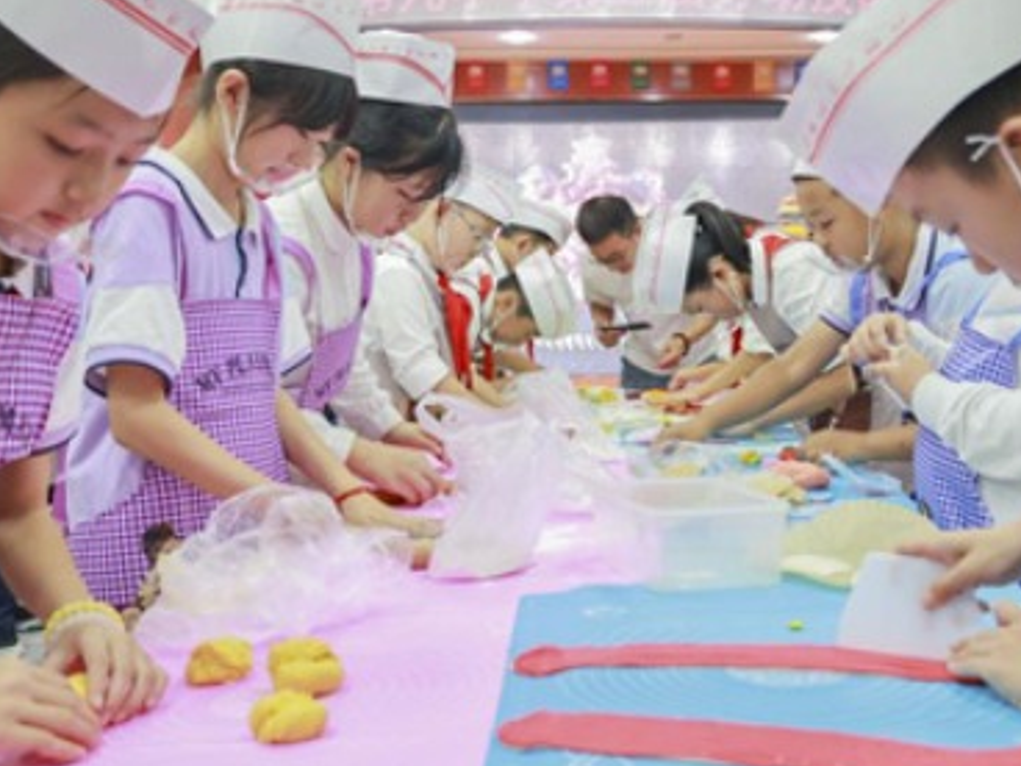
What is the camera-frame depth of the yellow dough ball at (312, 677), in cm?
112.2
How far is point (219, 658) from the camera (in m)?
1.191
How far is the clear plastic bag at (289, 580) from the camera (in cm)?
143.8
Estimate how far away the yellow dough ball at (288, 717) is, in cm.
101.3
